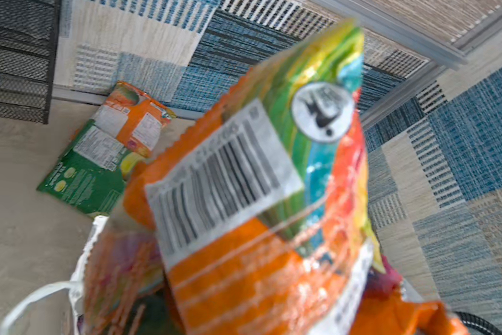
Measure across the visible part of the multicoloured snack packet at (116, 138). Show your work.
Real size ≈ 24.4 cm
Edges: (70, 204), (148, 94)
Size in the image = sqrt((148 - 70)^2 + (204 - 94)^2) = 135 px
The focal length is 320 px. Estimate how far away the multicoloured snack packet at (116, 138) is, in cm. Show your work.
Distance from the camera = focal length * real size / size in the image = 320 * 24.4 / 135 = 57.8 cm
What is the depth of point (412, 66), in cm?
80.3
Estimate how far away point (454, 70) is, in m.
0.769
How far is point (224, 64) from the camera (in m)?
0.682
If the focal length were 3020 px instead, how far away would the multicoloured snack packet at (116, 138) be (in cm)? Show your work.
Distance from the camera = focal length * real size / size in the image = 3020 * 24.4 / 135 = 545.8 cm
